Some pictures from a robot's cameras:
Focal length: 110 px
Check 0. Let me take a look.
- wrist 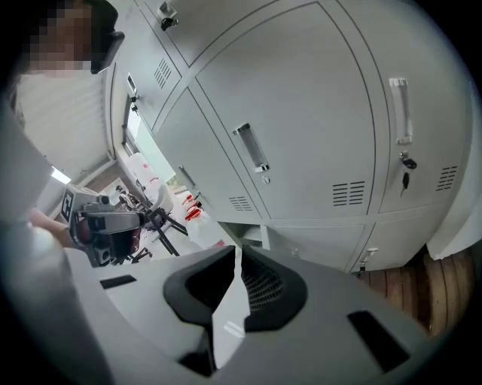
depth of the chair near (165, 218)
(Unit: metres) 0.946 m
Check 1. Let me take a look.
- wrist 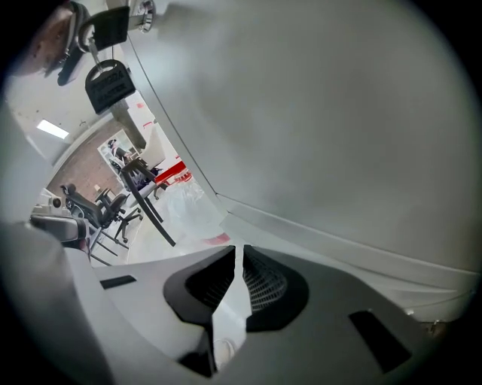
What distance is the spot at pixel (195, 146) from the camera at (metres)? 0.078 m
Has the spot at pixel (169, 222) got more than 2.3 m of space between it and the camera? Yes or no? No
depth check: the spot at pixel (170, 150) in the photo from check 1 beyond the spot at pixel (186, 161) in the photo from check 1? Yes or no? Yes
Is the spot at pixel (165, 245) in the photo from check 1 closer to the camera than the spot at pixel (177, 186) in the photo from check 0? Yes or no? Yes
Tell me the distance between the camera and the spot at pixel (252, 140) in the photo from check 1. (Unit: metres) 0.056 m
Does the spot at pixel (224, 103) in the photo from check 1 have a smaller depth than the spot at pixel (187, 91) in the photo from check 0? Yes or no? Yes
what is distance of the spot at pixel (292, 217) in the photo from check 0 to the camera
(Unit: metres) 0.299 m
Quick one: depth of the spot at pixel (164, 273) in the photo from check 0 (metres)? 0.048 m
